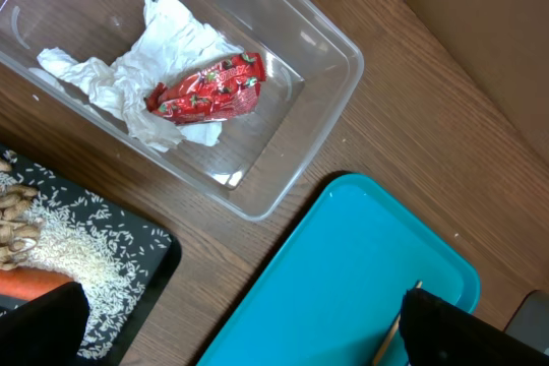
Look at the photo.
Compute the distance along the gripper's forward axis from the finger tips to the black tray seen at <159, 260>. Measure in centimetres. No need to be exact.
22 cm

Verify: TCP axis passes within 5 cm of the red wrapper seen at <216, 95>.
yes

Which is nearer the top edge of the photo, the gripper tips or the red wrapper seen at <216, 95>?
the red wrapper seen at <216, 95>

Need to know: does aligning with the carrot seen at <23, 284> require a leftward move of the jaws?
yes

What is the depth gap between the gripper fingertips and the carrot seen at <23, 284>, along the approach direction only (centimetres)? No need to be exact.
17 cm

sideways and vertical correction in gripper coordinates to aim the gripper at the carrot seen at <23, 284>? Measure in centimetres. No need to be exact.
left 22 cm and down 16 cm

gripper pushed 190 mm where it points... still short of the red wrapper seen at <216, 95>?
yes

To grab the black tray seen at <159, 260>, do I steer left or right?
left

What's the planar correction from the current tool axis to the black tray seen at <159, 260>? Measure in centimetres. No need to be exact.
left 10 cm and down 17 cm

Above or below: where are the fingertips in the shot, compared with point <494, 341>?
above

